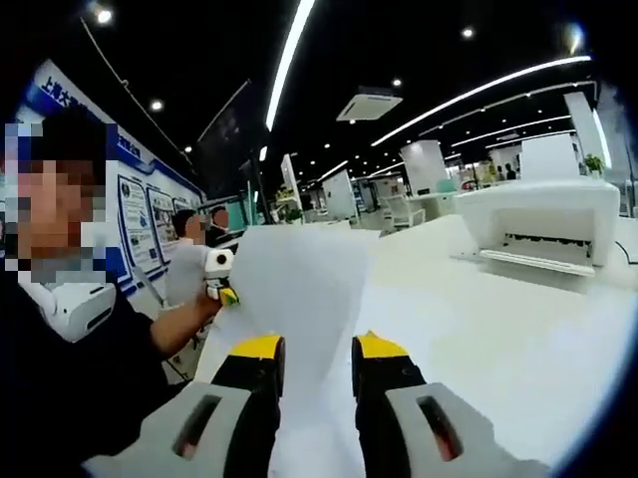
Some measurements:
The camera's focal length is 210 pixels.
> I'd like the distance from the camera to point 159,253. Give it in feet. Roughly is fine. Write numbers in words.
Seven feet.
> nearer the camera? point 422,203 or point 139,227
Point 139,227.
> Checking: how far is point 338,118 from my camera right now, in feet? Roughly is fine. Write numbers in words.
Eleven feet.
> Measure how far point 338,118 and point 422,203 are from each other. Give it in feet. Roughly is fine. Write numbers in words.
Seven feet.
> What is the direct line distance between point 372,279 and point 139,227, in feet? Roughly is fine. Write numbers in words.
Eight feet.
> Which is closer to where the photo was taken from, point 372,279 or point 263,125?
Point 372,279.
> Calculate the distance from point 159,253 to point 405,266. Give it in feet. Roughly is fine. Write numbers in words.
Nine feet.
